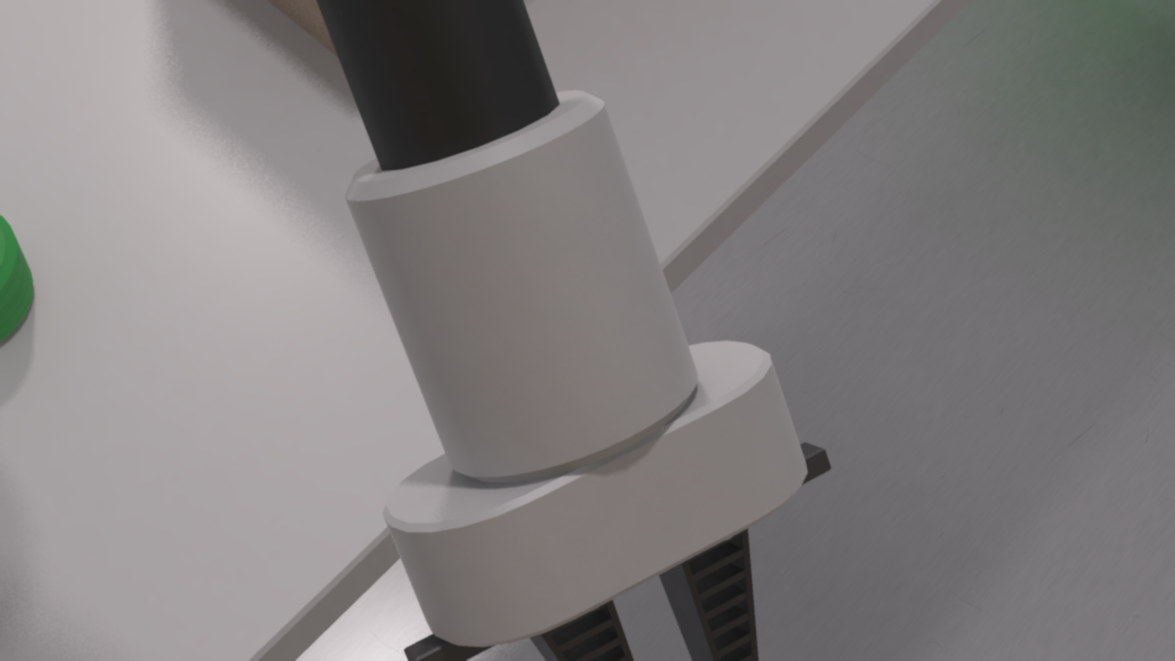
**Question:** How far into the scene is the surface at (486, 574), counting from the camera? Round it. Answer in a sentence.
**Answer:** Seen from the camera, the surface at (486, 574) lies at a depth of 37 centimetres.

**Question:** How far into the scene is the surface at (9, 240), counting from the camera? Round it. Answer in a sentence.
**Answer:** Seen from the camera, the surface at (9, 240) lies at a depth of 79 centimetres.

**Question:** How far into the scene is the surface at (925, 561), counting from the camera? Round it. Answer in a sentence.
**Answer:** Seen from the camera, the surface at (925, 561) lies at a depth of 169 centimetres.

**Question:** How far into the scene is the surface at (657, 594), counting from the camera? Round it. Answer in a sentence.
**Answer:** Seen from the camera, the surface at (657, 594) lies at a depth of 167 centimetres.

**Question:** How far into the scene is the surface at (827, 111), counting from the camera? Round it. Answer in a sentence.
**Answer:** Seen from the camera, the surface at (827, 111) lies at a depth of 88 centimetres.

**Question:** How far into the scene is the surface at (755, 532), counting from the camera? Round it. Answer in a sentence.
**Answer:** Seen from the camera, the surface at (755, 532) lies at a depth of 171 centimetres.

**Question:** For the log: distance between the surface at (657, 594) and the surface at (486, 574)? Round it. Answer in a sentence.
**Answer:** The real-world distance between the surface at (657, 594) and the surface at (486, 574) is approximately 132 centimetres.

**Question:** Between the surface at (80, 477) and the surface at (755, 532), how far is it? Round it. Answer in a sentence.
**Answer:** The real-world distance between the surface at (755, 532) and the surface at (80, 477) is approximately 102 centimetres.

